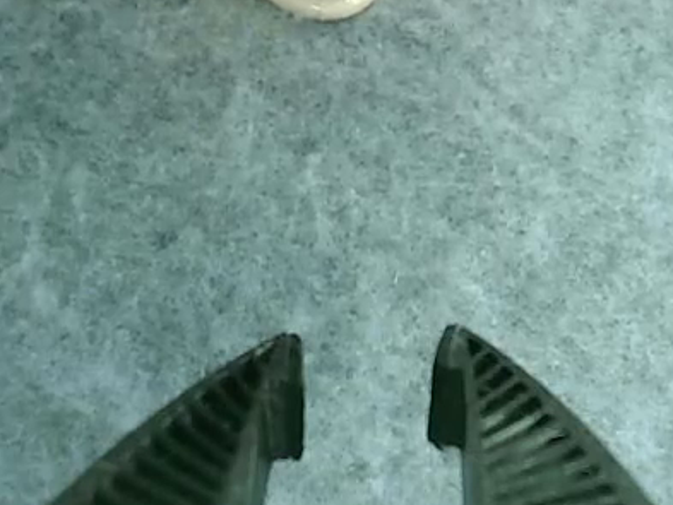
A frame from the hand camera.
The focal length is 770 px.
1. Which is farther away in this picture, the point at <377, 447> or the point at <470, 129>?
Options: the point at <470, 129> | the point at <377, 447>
the point at <470, 129>
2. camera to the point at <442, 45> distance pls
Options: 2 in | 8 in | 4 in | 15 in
8 in
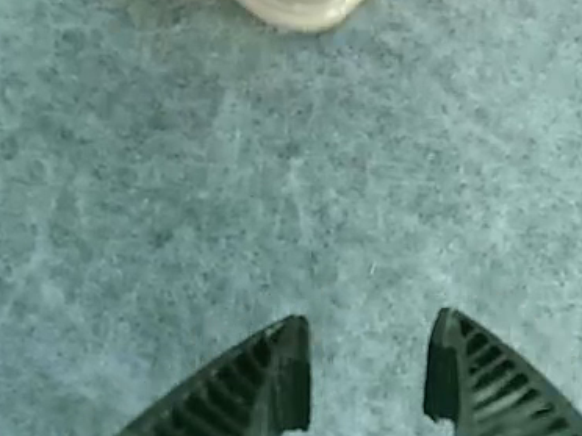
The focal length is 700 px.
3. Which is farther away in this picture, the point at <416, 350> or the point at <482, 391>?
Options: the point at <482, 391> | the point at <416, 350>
the point at <416, 350>
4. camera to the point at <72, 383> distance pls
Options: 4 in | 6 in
6 in
